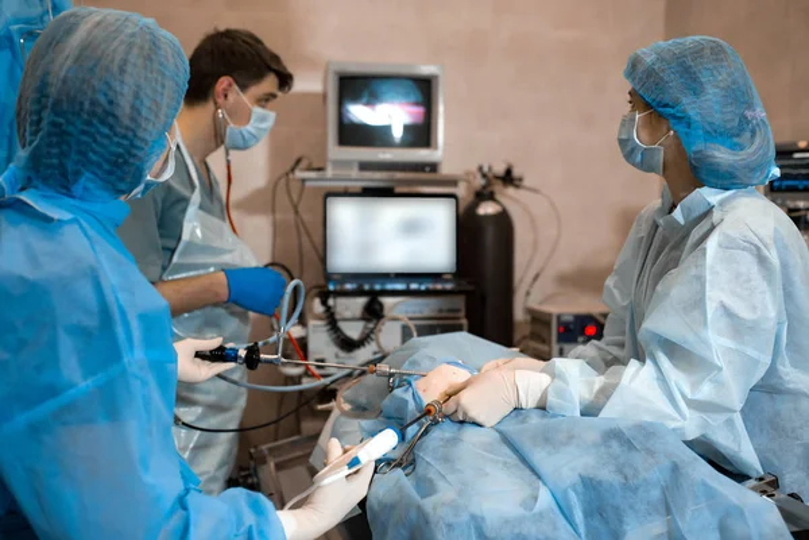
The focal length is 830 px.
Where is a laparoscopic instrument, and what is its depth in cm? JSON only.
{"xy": [275, 359], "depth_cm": 144.2}
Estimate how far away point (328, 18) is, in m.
2.68
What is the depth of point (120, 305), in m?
1.01
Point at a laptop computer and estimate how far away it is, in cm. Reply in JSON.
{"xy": [391, 243], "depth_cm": 238.7}
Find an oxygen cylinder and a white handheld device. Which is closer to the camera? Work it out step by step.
Oxygen cylinder: at (488, 266), depth ≈ 250.1 cm
White handheld device: at (359, 456), depth ≈ 111.2 cm
Depths: 111.2 < 250.1
Closer to the camera: white handheld device
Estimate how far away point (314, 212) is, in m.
2.72
